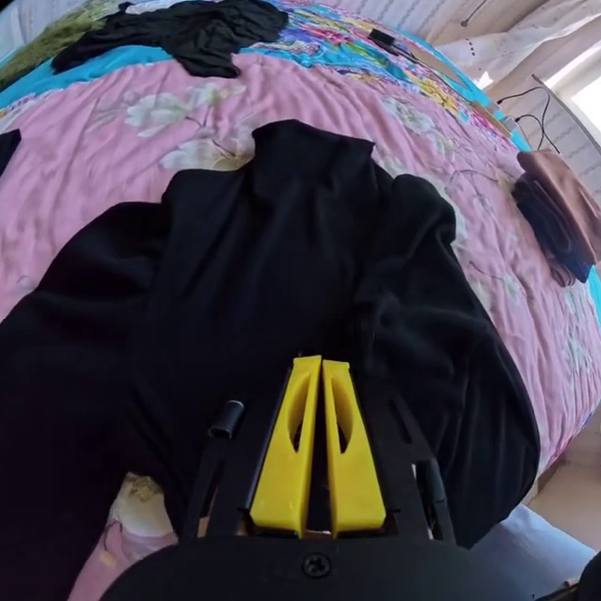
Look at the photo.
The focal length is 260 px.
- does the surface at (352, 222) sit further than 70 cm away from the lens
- No.
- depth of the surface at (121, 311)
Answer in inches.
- Around 7.3 in.
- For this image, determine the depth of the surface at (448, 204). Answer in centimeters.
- Around 33.5 cm.
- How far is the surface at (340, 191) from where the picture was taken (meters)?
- Around 0.326 m.
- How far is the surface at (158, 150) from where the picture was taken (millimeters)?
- Around 280 mm.
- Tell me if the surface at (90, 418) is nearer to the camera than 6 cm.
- No.
